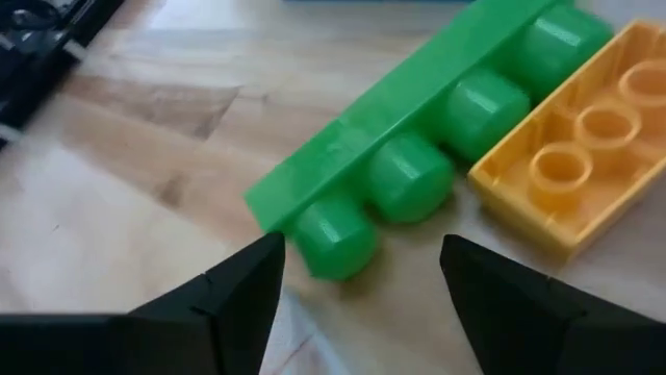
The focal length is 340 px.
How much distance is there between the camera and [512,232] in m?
0.097

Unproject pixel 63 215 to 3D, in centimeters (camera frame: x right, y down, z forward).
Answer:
(-15.8, 1.5, 19.6)

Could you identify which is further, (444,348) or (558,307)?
(444,348)

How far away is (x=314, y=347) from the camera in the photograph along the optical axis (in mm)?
105

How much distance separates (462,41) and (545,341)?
3.24 inches

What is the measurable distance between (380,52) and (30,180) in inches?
9.90

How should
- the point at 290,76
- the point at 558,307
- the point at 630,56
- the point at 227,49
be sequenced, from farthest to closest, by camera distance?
1. the point at 227,49
2. the point at 290,76
3. the point at 630,56
4. the point at 558,307

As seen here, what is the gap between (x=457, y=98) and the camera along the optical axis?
0.097 metres

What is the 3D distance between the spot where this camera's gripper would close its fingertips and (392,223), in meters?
0.012

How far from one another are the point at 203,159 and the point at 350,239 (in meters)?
0.103

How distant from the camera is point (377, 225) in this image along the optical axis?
0.113 meters

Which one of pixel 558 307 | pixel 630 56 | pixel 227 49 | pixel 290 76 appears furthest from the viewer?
pixel 227 49

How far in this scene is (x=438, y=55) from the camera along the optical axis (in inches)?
4.05

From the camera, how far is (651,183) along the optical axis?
0.269ft

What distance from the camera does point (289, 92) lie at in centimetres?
16.3

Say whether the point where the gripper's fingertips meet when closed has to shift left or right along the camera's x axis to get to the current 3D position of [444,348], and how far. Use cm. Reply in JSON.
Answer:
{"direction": "right", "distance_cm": 1.9}

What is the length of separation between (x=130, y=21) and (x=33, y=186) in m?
0.157

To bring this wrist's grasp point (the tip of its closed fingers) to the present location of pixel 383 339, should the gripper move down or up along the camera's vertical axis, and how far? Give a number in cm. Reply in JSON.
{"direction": "down", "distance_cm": 2.5}

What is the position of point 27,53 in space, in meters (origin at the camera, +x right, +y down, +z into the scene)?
(-0.299, -0.132, 0.329)

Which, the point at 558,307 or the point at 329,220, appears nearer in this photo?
the point at 558,307

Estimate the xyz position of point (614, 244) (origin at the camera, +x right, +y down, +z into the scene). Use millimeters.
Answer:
(72, 14, 85)

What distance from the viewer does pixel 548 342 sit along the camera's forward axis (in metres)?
0.062

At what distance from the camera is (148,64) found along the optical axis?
0.780 feet

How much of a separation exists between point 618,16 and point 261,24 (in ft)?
0.550

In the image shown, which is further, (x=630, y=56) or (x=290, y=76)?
(x=290, y=76)

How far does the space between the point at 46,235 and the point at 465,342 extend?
22.8 cm

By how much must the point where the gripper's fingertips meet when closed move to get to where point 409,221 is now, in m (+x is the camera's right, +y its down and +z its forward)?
(0.014, -0.008, 0.000)
